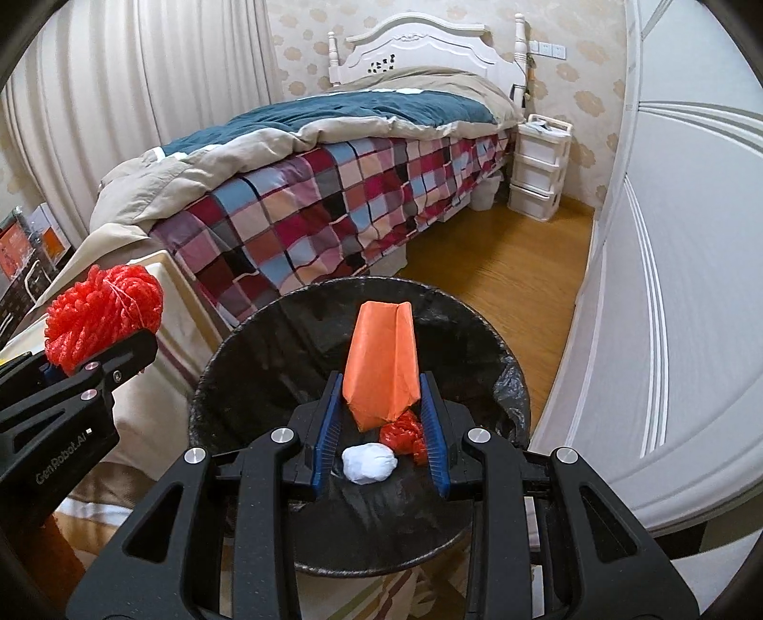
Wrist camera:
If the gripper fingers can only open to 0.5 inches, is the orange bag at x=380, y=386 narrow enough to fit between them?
no

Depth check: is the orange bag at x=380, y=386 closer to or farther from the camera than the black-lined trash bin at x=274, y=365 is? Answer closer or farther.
closer

